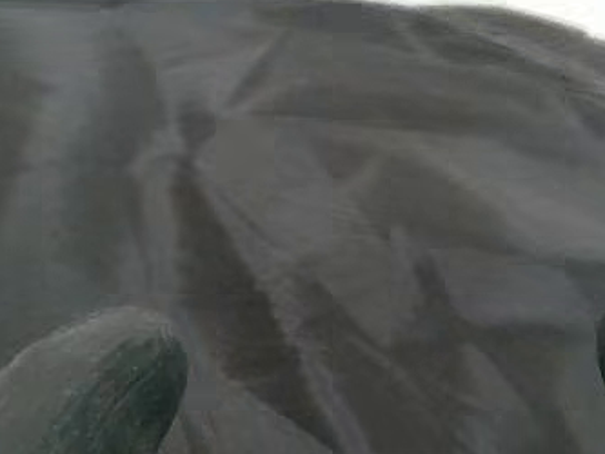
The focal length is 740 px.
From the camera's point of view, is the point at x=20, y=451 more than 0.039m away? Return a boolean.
True
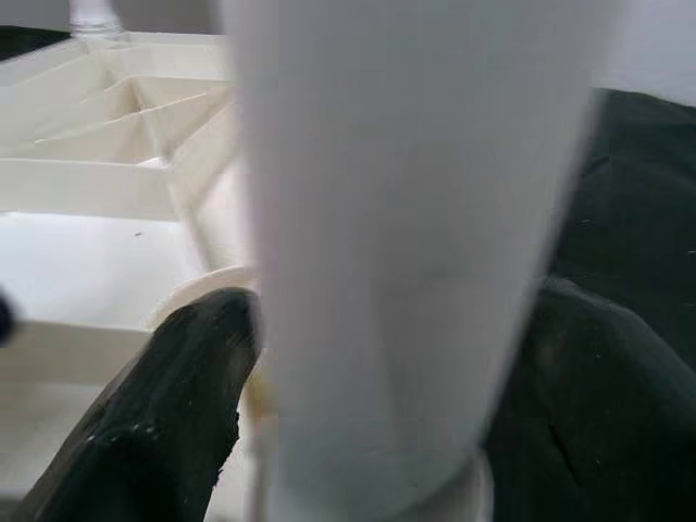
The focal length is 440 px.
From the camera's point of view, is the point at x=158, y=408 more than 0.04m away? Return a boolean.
True
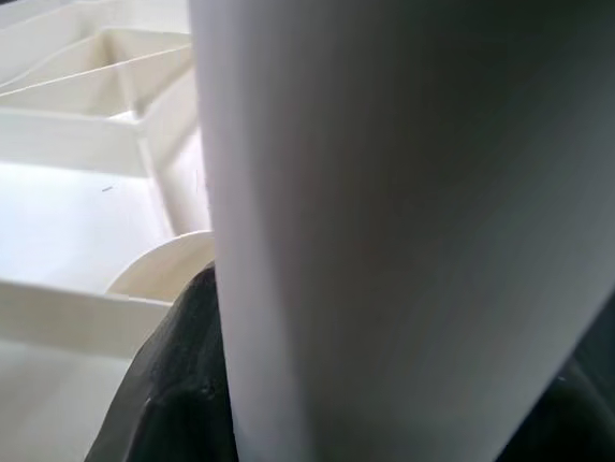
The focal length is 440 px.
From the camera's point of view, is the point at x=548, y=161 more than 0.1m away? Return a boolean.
False
